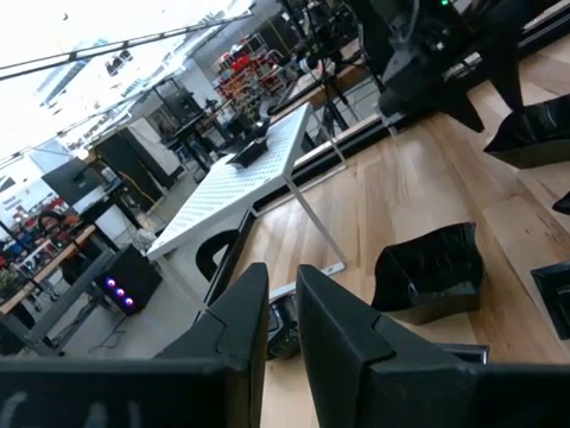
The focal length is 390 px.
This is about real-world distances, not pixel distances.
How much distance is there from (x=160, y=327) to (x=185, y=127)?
9.005ft

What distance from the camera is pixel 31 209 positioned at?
3534mm

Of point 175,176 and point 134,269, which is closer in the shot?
point 134,269

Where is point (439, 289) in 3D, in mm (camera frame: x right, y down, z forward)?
(135, 66, 349)

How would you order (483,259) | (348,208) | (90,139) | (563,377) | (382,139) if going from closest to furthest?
1. (563,377)
2. (483,259)
3. (348,208)
4. (382,139)
5. (90,139)

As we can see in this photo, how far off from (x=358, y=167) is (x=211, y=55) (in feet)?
15.446

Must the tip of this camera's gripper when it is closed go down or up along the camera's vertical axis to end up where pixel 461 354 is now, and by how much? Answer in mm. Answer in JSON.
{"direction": "down", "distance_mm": 76}

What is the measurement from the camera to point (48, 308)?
3.024 m

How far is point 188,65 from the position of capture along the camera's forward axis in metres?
4.800

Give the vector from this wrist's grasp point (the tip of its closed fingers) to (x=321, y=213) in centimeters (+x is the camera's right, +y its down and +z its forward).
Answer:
(5.7, -2.1, 52.2)

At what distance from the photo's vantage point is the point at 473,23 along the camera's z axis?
0.380 metres

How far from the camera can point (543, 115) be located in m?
0.415

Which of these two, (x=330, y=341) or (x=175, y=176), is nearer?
(x=330, y=341)

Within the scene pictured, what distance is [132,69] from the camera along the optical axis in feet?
14.961

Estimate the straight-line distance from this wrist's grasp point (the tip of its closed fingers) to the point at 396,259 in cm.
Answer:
27.7

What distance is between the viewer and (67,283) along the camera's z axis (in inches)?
129.96

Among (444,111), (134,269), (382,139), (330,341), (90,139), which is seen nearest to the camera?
(330,341)

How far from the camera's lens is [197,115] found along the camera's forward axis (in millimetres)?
4851

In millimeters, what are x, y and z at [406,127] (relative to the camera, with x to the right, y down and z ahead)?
(216, -154, 708)

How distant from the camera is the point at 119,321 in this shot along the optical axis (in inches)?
136.88

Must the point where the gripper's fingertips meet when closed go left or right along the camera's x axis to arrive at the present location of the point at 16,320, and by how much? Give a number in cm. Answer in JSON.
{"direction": "left", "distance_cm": 209.7}

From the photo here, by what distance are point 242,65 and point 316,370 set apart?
5179 mm

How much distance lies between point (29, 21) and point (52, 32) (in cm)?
24.9

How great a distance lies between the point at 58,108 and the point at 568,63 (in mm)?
4707

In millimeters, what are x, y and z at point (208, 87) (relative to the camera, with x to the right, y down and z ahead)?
(-990, -1626, 4888)

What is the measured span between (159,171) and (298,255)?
14.421ft
